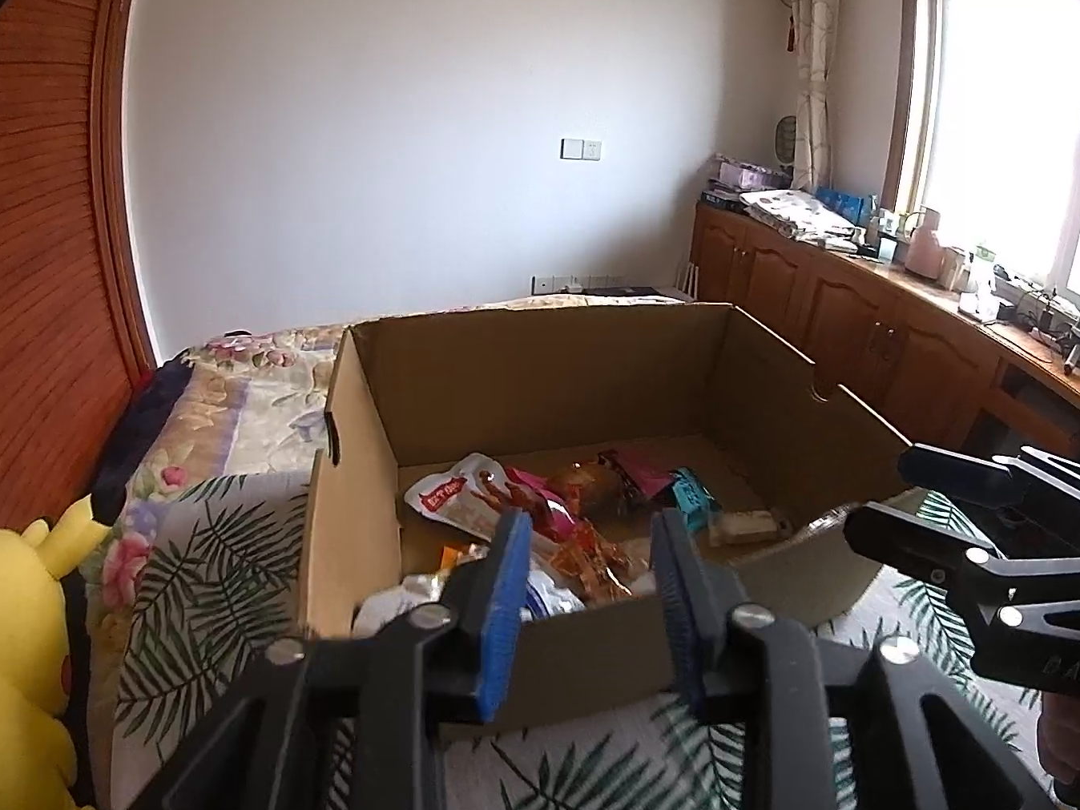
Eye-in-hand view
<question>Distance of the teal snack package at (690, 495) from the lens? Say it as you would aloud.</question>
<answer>Fourteen inches.</answer>
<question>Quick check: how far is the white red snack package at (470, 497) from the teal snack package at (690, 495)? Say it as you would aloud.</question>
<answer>Six inches.</answer>
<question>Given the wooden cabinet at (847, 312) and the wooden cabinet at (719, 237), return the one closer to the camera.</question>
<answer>The wooden cabinet at (847, 312).</answer>
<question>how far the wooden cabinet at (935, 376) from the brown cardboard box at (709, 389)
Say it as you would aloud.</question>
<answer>Forty-four inches.</answer>
